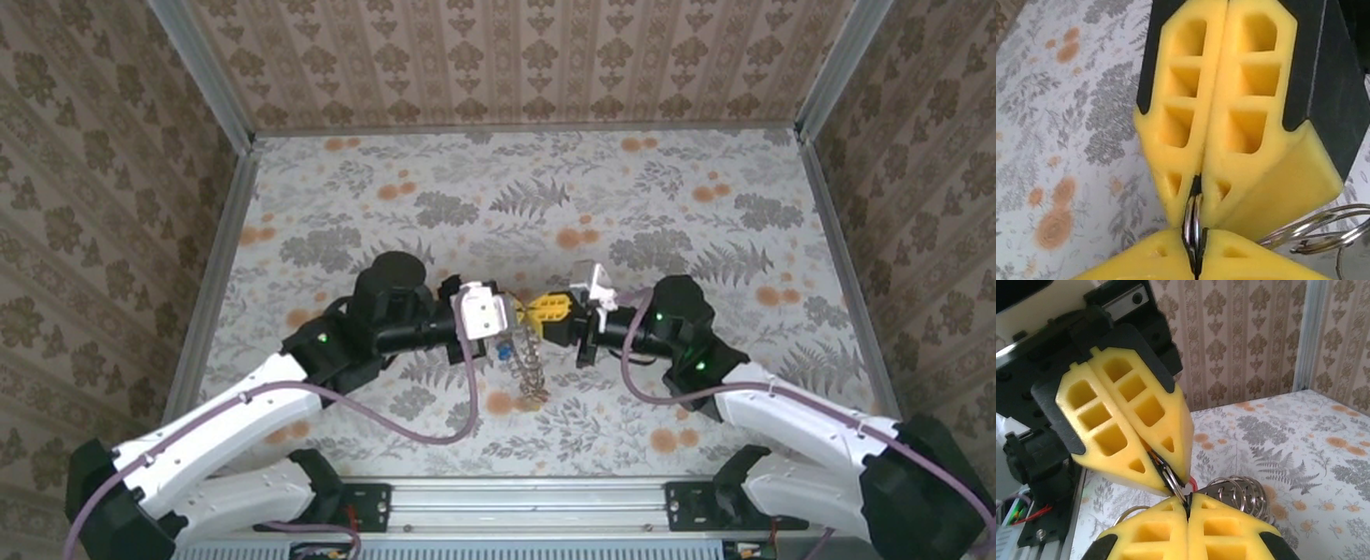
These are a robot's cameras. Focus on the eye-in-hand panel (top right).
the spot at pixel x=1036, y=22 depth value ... 71.0 cm
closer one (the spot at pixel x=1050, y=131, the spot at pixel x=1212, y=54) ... The spot at pixel x=1212, y=54
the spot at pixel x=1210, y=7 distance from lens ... 10.7 cm
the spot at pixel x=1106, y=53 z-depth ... 57.7 cm
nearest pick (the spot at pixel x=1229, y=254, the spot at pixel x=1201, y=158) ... The spot at pixel x=1229, y=254
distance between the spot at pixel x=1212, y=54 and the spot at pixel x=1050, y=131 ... 46.5 cm
